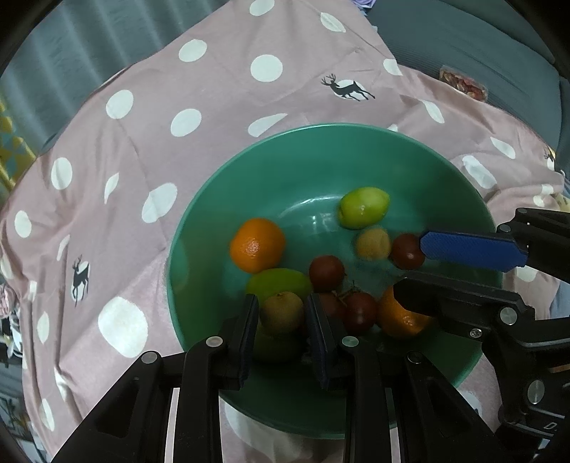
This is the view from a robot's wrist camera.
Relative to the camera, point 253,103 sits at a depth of 14.0 inches.
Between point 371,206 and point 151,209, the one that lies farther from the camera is point 151,209.
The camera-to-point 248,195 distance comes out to 7.1 inches.
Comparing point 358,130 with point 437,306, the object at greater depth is point 358,130.
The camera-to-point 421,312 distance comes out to 2.9 inches.
